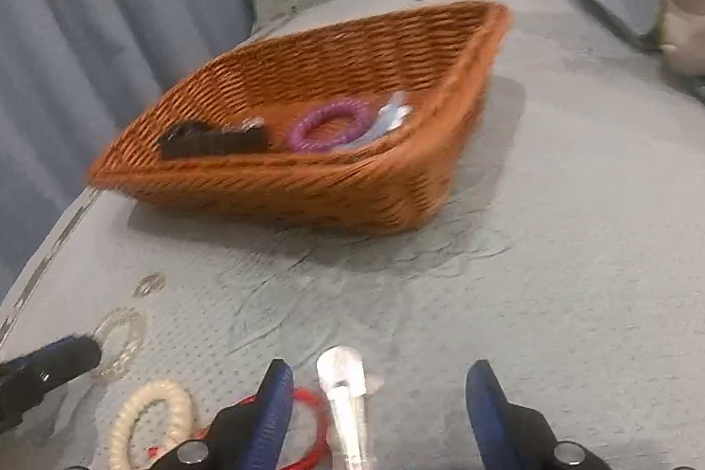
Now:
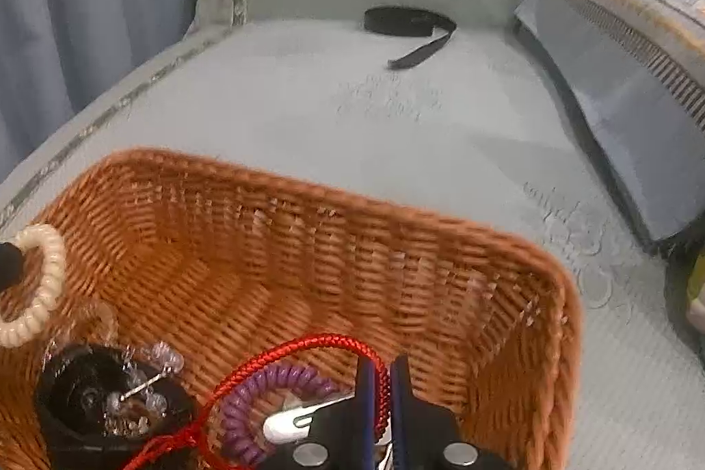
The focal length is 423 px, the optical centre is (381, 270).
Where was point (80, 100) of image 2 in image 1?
hidden
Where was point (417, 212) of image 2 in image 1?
[404, 10]
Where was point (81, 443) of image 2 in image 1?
[186, 139]
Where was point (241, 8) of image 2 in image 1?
[294, 0]
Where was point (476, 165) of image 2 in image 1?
hidden
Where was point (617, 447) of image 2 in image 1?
[611, 135]
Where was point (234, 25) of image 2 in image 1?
[292, 14]
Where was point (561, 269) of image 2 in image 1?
[494, 1]
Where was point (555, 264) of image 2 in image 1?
[490, 0]
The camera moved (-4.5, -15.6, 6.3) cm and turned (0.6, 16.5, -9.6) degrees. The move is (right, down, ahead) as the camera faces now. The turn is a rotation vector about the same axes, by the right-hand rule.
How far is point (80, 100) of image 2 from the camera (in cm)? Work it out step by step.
Match in image 1: hidden, so can't triangulate
Depth ≈ 57.6 cm
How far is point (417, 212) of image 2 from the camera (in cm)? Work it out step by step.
Match in image 1: (404, 10)
Lens distortion: too large to triangulate
Depth ≈ 19.6 cm
